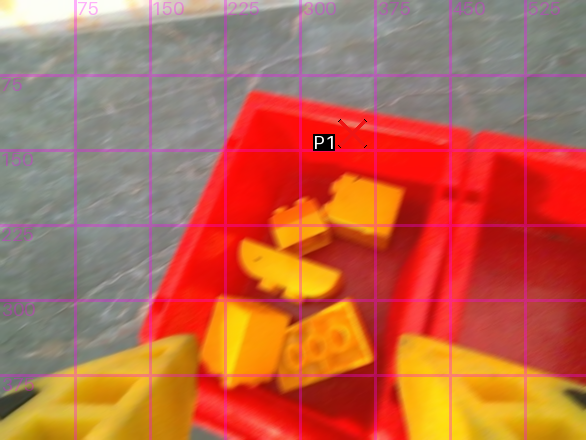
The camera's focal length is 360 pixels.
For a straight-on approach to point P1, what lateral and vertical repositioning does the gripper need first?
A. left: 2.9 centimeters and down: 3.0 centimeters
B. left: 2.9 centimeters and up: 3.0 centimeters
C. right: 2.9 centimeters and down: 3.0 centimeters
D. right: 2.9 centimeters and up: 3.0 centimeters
D

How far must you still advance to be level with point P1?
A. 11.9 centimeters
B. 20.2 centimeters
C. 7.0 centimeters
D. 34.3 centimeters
A

